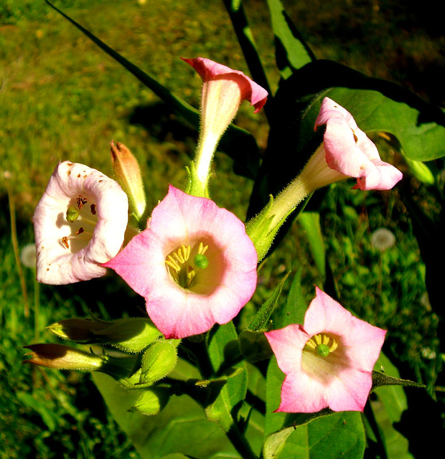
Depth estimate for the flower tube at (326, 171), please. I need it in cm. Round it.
22 cm
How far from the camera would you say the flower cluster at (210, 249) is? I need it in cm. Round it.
20 cm
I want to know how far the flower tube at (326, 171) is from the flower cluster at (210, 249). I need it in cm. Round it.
4 cm
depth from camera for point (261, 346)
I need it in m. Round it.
0.20 m
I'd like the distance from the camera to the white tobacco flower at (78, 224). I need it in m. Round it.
0.22 m
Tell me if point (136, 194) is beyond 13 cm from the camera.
yes
